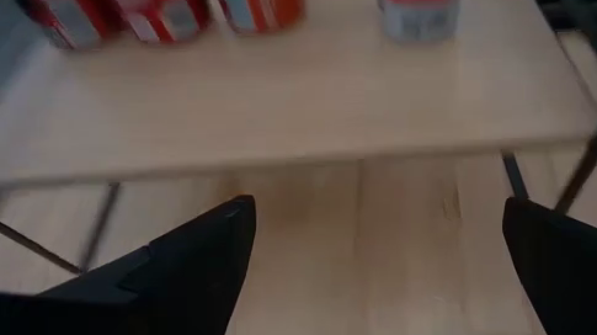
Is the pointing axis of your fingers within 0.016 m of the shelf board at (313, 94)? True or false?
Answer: False
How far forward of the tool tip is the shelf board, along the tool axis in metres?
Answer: 0.161 m
